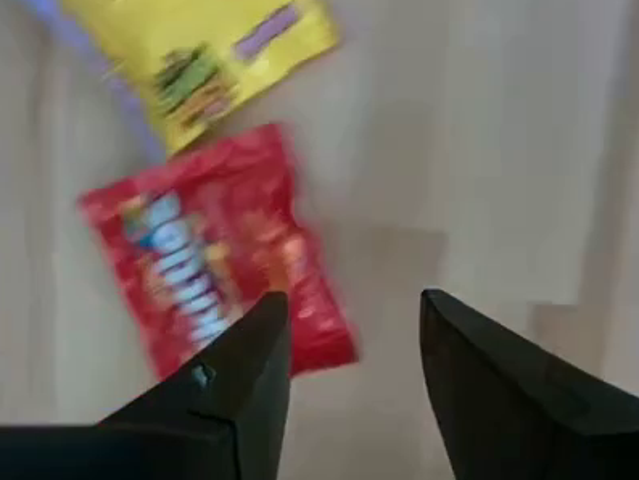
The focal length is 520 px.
### So how far away from us is the yellow packet @ (x=192, y=24) in this picture? No need to be exact.
148 mm, roughly.

### depth of the red packet @ (x=214, y=258)
No need to be exact.
About 168 mm from the camera.

### What's the 3D distance the red packet @ (x=214, y=258) to the yellow packet @ (x=192, y=24)? No need to be exact.
The distance is about 70 mm.

### please estimate depth for the spot at pixel (x=31, y=13)
No need to be exact.
Maybe 169 mm.

### How much distance separates the camera from the spot at pixel (x=248, y=63)? No need to be exact.
About 154 mm.

